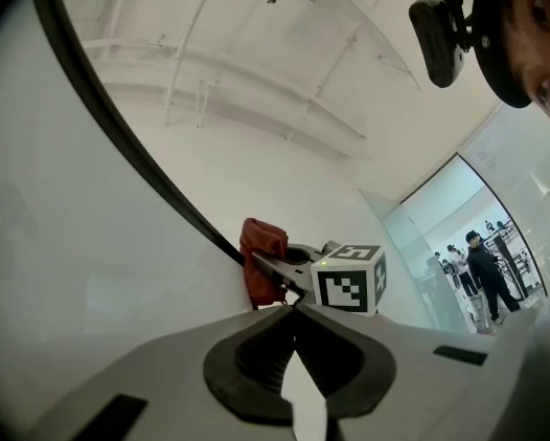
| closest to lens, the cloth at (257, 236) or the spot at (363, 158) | The cloth at (257, 236). |
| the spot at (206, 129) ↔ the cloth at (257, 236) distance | 1.66 m. |
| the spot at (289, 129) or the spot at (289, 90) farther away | The spot at (289, 129). |
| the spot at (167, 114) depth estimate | 1.24 m. |
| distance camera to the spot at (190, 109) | 1.43 m. |
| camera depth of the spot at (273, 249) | 0.25 m. |
